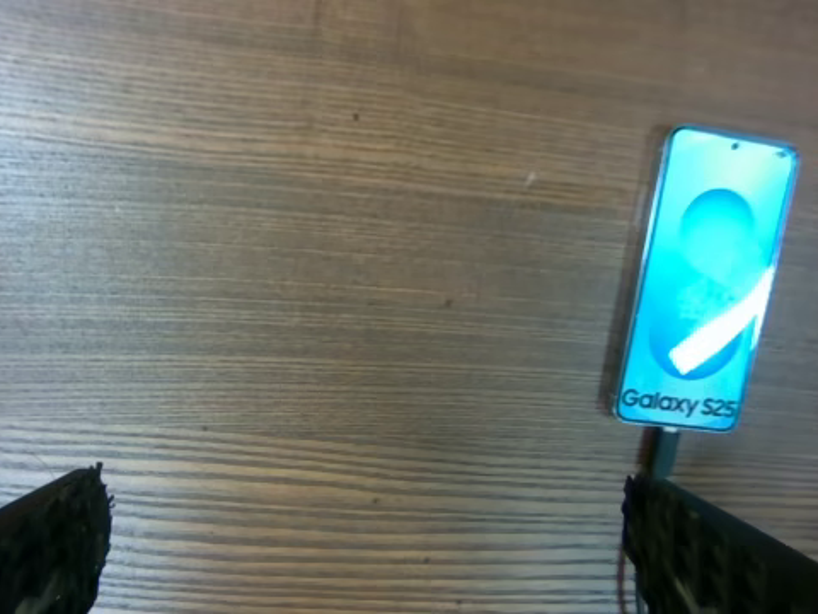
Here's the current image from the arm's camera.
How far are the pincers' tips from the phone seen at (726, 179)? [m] 0.259 m
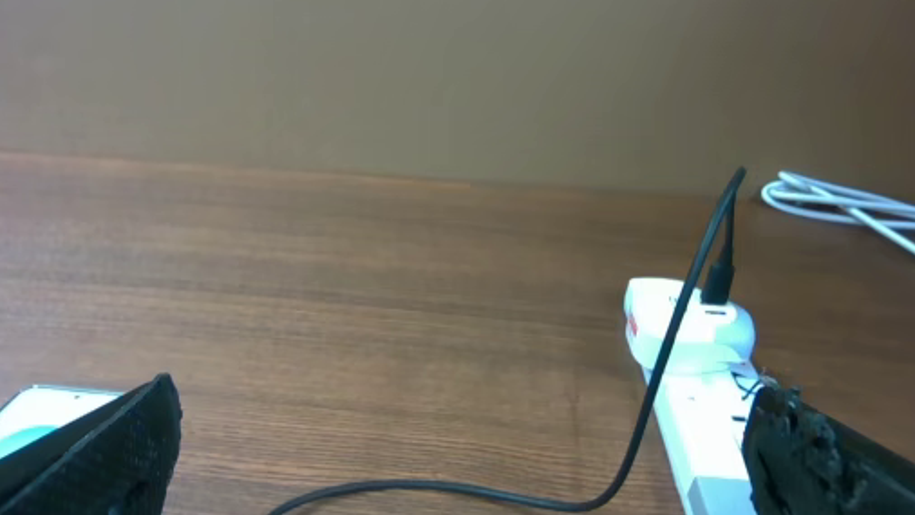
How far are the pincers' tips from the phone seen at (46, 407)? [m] 0.325 m
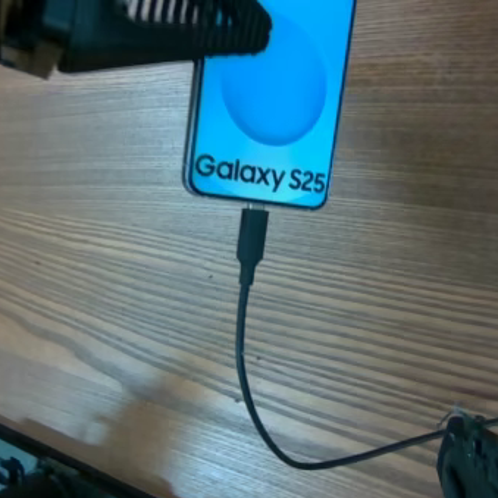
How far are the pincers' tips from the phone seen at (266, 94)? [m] 0.148 m
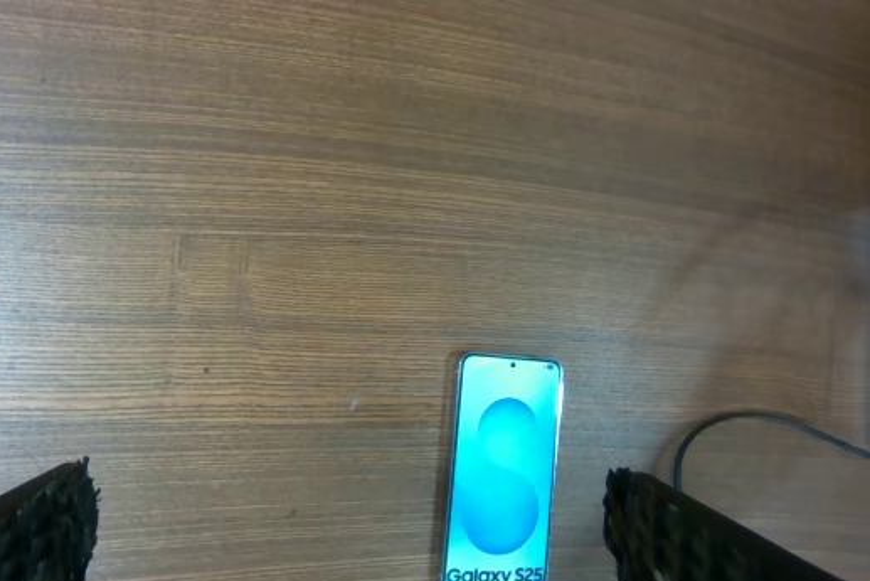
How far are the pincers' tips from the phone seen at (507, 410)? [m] 0.259 m
